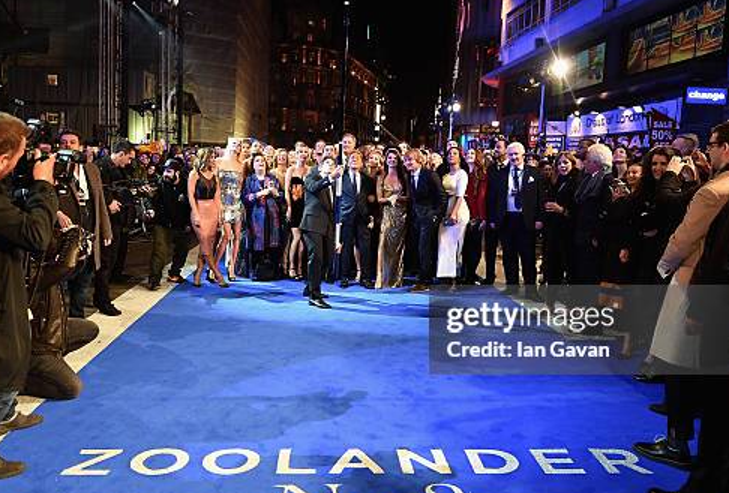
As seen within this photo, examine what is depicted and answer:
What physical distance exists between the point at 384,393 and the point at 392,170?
4.82m

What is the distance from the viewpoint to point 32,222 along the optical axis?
2.71m

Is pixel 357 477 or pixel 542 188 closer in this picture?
pixel 357 477

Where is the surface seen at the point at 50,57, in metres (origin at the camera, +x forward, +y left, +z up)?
(30.14, 15.25, 9.17)

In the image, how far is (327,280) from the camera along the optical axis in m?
9.95

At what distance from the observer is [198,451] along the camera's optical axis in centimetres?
391

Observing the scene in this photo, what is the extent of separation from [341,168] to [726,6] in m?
13.6

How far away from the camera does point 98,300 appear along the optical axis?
709cm

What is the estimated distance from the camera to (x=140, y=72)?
1151 inches

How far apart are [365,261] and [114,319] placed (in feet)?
12.9

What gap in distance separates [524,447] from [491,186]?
219 inches

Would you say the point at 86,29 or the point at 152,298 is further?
the point at 86,29

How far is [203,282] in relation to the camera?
9.32m

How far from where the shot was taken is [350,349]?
245 inches

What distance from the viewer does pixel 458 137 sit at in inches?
2142

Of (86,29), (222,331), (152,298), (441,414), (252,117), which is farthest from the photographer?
(252,117)

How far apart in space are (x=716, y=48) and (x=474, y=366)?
1564 cm

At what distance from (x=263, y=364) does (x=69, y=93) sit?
2737 centimetres

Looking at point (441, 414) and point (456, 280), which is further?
point (456, 280)

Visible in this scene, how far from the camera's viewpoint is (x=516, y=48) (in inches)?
1434

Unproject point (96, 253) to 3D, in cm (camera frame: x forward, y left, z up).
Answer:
(631, 269, -8)

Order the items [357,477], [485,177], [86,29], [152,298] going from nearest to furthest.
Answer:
[357,477] < [152,298] < [485,177] < [86,29]

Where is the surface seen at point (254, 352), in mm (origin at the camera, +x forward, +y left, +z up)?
(6008, 1043, -1004)
